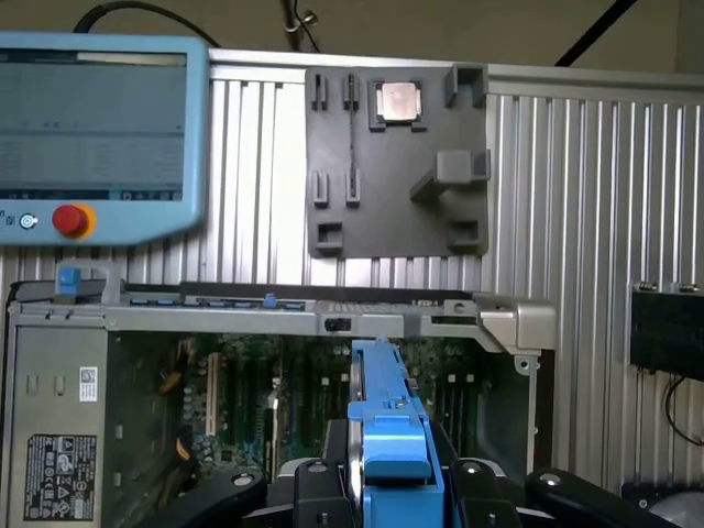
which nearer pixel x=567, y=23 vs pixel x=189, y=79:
Pixel x=189, y=79.
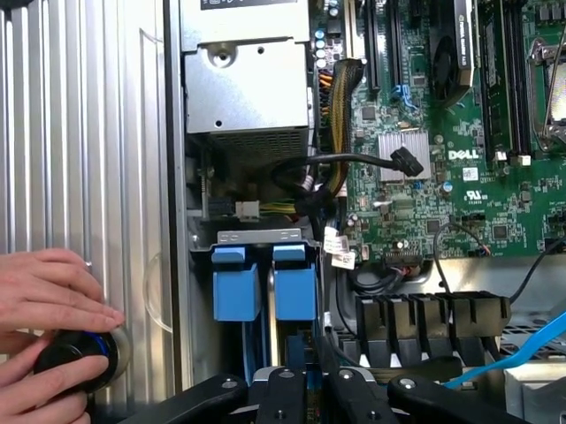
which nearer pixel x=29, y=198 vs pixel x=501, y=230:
Pixel x=501, y=230.
